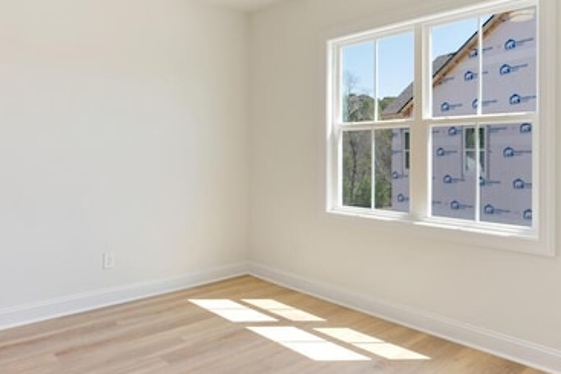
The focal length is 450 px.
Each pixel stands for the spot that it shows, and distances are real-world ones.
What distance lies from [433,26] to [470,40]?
28 cm

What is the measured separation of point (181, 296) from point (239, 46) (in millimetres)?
2421

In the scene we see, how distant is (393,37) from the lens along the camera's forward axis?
3.47 m

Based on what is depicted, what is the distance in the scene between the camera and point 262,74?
430cm

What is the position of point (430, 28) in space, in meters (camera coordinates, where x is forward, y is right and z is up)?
(3.22, 1.03, 1.12)

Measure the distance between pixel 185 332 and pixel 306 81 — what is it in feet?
7.46

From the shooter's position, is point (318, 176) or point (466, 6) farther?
point (318, 176)

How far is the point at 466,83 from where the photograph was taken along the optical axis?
3.09m

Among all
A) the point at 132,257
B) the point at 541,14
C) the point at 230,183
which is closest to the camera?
the point at 541,14

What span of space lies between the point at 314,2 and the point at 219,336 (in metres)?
2.77

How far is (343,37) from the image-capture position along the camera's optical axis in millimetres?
3619

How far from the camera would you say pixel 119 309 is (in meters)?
3.42

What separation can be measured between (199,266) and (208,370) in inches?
64.8

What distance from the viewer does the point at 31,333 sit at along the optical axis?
2908 mm

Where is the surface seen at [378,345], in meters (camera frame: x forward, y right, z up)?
(3.00, 0.59, -0.99)

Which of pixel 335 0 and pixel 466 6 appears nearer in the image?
pixel 466 6

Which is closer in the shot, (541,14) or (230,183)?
(541,14)

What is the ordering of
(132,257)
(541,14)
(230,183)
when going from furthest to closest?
1. (230,183)
2. (132,257)
3. (541,14)

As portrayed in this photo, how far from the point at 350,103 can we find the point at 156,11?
1.82m

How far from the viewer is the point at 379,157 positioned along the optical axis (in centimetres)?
363

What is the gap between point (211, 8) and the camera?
13.3 ft

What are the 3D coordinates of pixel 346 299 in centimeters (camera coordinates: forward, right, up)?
(370, 49, -88)

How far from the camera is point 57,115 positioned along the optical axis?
10.2 feet
